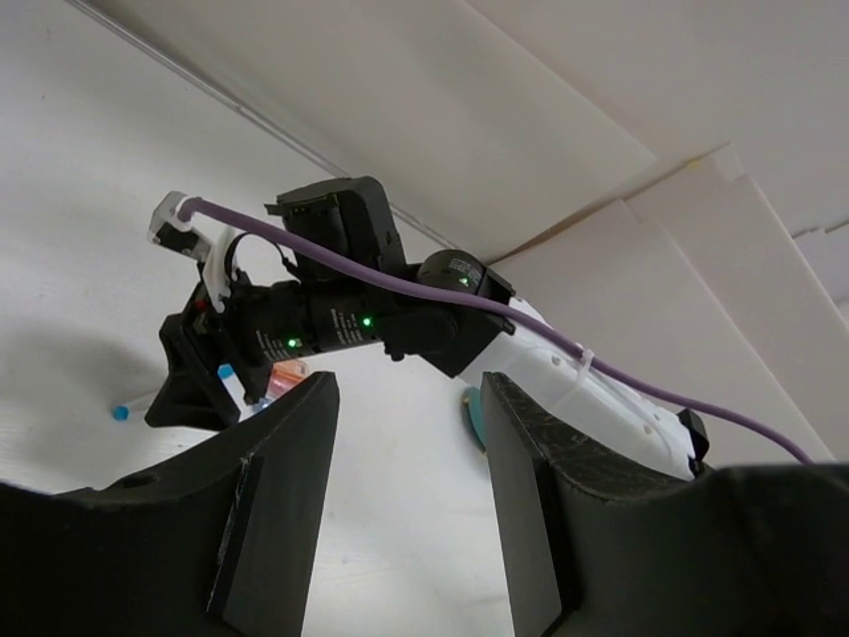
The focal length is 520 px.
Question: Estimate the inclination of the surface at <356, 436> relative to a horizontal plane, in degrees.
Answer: ~0 deg.

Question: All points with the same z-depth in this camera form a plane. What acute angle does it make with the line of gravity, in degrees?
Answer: ~29 deg.

